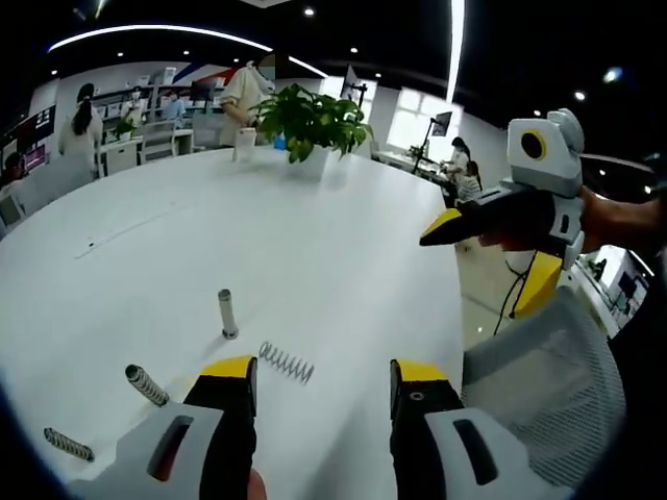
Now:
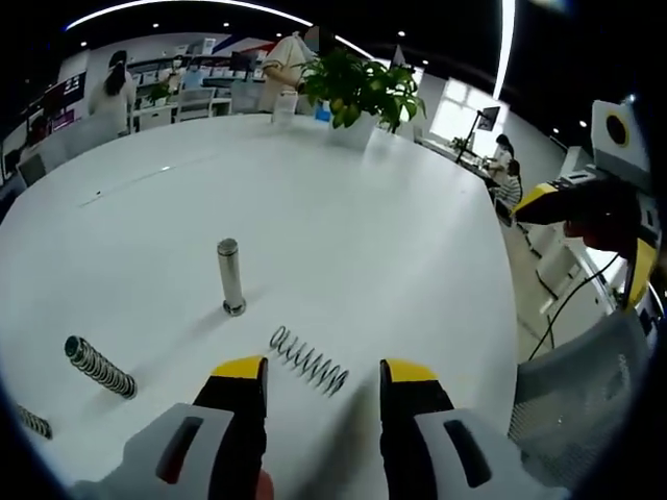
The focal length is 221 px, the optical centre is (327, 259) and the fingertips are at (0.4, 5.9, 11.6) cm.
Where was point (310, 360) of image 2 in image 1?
[286, 363]
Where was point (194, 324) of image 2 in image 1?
[203, 348]
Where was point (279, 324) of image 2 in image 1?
[264, 340]
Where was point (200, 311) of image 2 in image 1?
[206, 339]
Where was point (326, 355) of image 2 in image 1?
[298, 358]
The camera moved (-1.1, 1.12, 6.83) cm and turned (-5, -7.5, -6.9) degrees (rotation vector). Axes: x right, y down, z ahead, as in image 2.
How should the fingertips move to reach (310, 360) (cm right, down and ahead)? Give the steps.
In image 1: (286, 363)
Lens distortion: too large to triangulate
Depth by eye ≈ 13.0 cm
Right of the camera ≈ -1.1 cm
Down from the camera ≈ 6.5 cm
From the fingertips = (right, down, depth) − fingertips = (-1.1, 6.5, 13.0) − (0.4, 5.9, 11.6) = (-1.5, 0.6, 1.4) cm
Between the fingers? maybe
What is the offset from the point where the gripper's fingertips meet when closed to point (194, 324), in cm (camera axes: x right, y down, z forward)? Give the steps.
In image 1: (203, 348)
Lens distortion: too large to triangulate
Depth by eye ≈ 12.6 cm
Right of the camera ≈ -9.1 cm
Down from the camera ≈ 4.4 cm
From the fingertips = (right, down, depth) − fingertips = (-9.1, 4.4, 12.6) − (0.4, 5.9, 11.6) = (-9.5, -1.5, 1.0) cm
Between the fingers? no
